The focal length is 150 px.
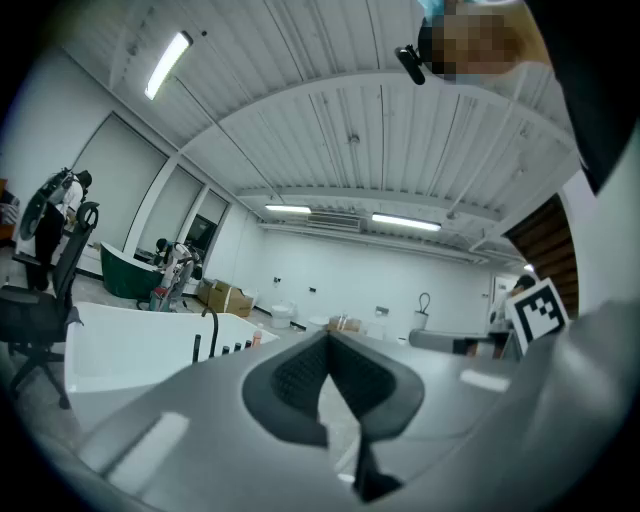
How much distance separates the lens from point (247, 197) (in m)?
3.057

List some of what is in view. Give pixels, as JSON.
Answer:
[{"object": "bathtub", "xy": [131, 345]}]

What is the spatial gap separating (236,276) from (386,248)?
3911 mm

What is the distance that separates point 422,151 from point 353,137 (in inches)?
31.92

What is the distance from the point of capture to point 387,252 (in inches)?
131.93

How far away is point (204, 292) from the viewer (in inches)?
106.14

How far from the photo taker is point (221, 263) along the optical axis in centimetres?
330.7

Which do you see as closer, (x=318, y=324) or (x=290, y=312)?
(x=318, y=324)

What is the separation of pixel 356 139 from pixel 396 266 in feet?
8.843

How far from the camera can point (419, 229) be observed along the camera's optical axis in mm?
2821

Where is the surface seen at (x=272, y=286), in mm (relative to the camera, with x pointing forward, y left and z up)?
(3903, 1332, -830)

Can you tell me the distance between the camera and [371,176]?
1985mm

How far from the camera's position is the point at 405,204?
2.004m

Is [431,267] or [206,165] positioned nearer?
[206,165]

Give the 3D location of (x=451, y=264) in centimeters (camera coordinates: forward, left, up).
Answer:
(284.1, -297.6, -20.1)

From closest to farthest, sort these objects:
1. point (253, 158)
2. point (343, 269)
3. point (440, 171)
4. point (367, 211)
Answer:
point (440, 171) → point (253, 158) → point (367, 211) → point (343, 269)

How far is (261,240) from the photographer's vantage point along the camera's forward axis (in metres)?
4.421

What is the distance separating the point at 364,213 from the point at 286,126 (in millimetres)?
1950
